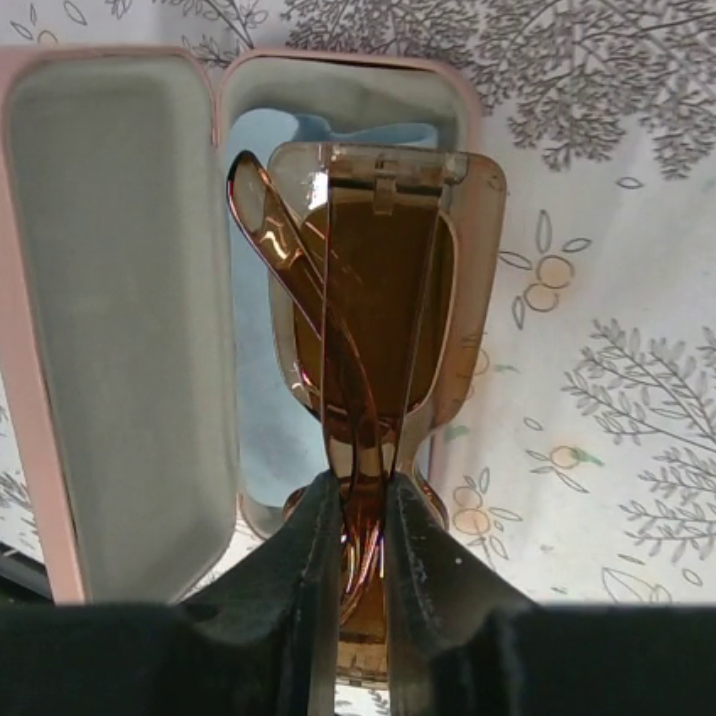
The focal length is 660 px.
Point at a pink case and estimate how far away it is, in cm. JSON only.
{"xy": [164, 559], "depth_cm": 20.6}
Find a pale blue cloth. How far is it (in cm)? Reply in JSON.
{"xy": [284, 458], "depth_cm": 22.5}
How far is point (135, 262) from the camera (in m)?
0.163
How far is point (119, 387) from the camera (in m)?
0.169
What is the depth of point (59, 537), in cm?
16.5
